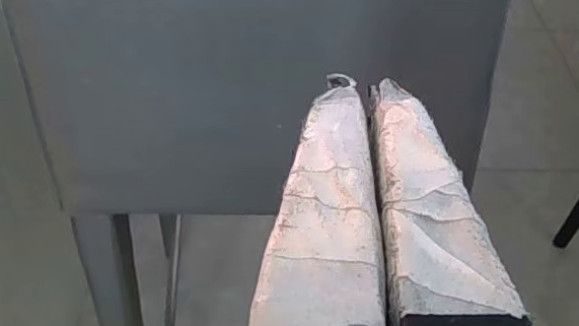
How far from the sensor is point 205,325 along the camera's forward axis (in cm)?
114.8

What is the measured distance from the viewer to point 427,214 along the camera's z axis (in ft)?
0.319

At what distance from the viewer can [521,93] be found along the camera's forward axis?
5.419 ft

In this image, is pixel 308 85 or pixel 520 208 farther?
pixel 520 208

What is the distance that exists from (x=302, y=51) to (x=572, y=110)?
1.317 m

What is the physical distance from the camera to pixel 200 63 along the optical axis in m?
0.494

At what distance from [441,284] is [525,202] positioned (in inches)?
54.03

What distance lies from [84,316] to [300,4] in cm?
87.1

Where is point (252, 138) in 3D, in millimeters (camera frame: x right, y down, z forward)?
(-29, -21, 543)

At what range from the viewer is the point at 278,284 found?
8.7cm

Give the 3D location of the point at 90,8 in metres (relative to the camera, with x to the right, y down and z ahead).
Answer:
(-0.140, -0.110, 0.465)

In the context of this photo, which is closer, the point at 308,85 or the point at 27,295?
the point at 308,85

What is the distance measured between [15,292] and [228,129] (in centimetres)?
50.3

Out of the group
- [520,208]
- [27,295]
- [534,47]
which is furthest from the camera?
[534,47]

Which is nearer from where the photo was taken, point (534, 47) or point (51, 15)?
point (51, 15)

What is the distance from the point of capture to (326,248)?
0.092 meters

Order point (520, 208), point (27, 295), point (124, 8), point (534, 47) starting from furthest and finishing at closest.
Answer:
point (534, 47)
point (520, 208)
point (27, 295)
point (124, 8)

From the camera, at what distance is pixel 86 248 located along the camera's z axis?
0.639 meters

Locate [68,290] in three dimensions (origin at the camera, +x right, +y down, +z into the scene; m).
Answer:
(-0.359, 0.208, 1.085)

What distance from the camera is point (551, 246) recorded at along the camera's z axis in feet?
4.209

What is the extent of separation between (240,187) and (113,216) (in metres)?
0.133

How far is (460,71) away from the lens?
0.499 meters

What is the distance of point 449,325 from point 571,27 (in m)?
2.021
